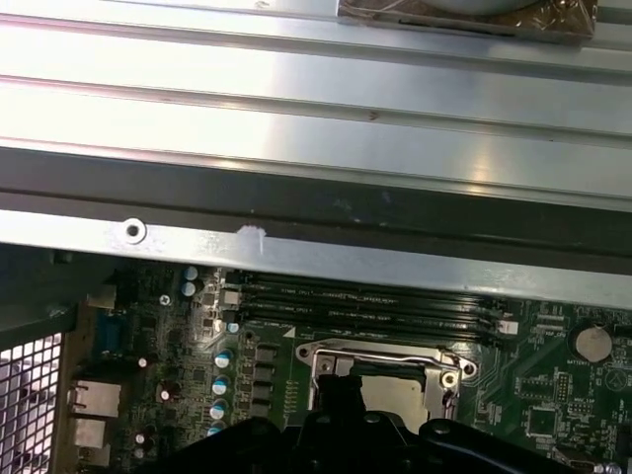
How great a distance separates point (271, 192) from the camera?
2.89 inches

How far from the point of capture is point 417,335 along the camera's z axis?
0.718 feet

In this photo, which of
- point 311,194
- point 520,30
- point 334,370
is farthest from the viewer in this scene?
point 520,30

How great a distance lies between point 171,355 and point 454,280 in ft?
0.634

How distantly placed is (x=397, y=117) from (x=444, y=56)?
48 mm

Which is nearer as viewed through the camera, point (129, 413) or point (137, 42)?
point (129, 413)

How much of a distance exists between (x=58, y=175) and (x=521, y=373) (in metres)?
0.239

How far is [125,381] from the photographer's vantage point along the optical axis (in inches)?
7.96

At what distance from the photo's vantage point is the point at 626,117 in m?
0.247

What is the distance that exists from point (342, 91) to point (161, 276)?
0.158 meters

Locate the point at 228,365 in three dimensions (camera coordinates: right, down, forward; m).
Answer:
(-0.048, 0.071, 0.223)

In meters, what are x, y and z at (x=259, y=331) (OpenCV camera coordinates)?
(-0.031, 0.051, 0.223)

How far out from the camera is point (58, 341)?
18.5 cm

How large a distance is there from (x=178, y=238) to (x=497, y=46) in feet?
0.837

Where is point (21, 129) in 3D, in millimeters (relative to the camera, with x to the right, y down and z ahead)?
(-187, -71, 248)

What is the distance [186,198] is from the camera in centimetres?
7.4

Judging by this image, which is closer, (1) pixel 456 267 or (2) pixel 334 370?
(1) pixel 456 267

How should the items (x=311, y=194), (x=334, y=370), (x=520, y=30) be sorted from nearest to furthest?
(x=311, y=194)
(x=334, y=370)
(x=520, y=30)

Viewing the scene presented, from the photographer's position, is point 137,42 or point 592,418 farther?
point 137,42

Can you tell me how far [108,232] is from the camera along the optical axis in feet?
0.247

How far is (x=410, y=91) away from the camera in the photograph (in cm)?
24.9

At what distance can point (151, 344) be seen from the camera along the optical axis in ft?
0.734

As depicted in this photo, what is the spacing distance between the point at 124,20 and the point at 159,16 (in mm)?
22
